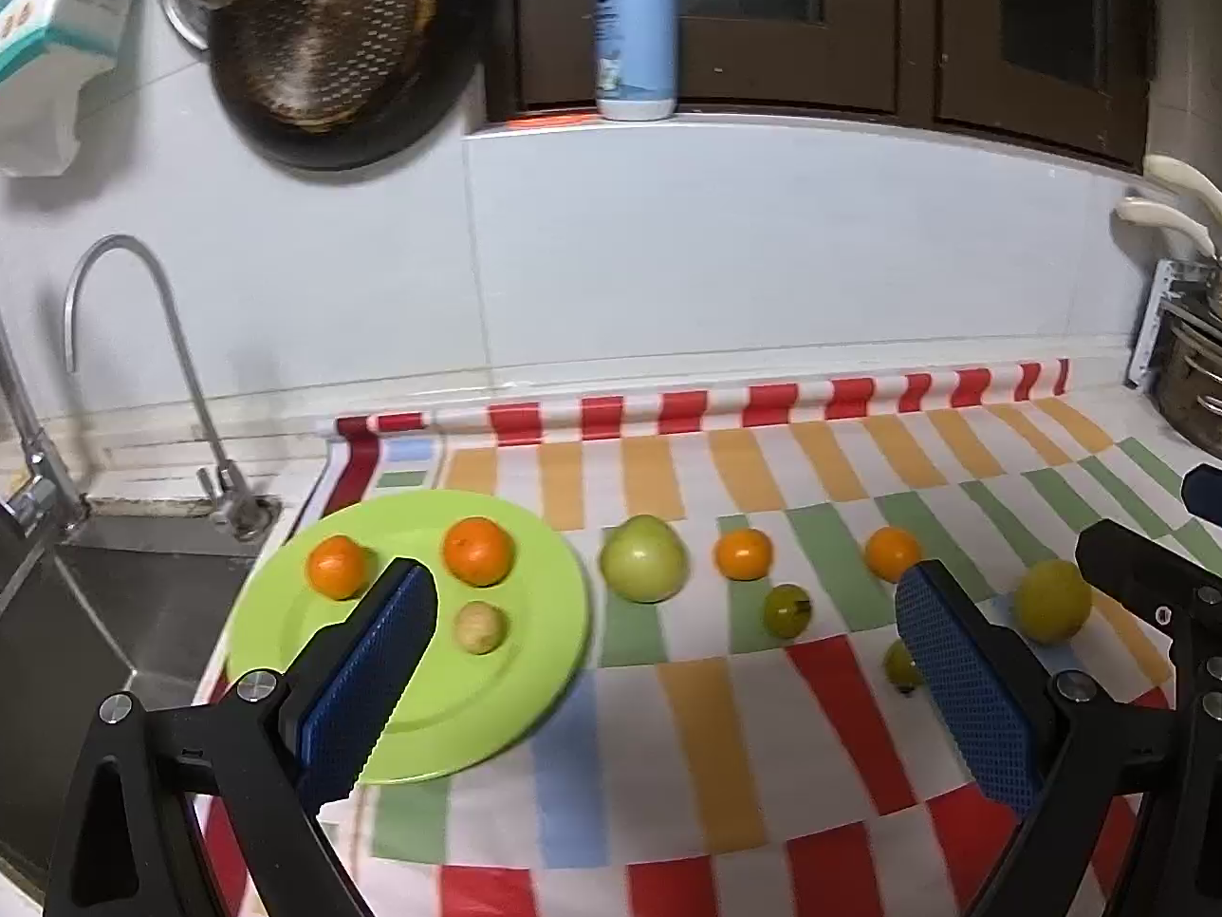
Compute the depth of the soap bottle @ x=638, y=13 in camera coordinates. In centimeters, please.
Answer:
It's about 34.8 cm away.
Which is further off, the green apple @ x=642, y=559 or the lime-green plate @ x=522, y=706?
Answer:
Probably the green apple.
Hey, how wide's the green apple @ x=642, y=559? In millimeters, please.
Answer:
49 mm, roughly.
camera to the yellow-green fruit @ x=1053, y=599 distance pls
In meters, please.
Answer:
0.258 m from the camera.
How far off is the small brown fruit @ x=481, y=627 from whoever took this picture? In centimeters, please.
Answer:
27.5 cm.
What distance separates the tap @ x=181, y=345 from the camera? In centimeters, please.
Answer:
Close to 30.6 cm.
